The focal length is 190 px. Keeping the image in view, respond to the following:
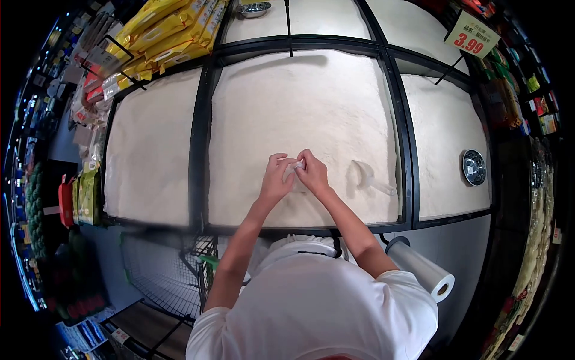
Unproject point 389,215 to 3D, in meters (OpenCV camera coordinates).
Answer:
(0.412, 0.113, 0.646)

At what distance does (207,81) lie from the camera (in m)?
0.65

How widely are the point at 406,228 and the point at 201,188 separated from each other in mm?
770

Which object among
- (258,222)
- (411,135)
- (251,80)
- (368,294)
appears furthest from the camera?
(251,80)

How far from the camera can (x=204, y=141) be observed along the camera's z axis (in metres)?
0.65

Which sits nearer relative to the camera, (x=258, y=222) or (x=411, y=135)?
(x=258, y=222)

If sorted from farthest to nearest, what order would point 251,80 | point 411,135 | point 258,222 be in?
point 251,80
point 411,135
point 258,222

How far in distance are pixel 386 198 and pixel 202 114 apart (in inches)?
31.60

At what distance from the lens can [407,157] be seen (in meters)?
0.57

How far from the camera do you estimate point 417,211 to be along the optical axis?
563 millimetres

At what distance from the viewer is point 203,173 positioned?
0.64 meters

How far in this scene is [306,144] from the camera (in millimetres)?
645

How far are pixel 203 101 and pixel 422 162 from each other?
38.56 inches

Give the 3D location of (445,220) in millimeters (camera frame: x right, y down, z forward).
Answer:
(663, 140, 540)

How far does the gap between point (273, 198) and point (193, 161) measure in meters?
0.38

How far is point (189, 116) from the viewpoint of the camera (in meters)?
0.66

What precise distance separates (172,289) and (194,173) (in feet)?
2.98

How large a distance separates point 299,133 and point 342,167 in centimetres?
20.8

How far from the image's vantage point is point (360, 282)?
9.07 inches

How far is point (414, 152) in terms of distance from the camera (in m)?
0.57

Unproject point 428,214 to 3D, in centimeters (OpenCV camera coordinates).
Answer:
(64.2, 12.3, 64.5)

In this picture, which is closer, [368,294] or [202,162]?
[368,294]

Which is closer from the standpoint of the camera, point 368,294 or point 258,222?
point 368,294
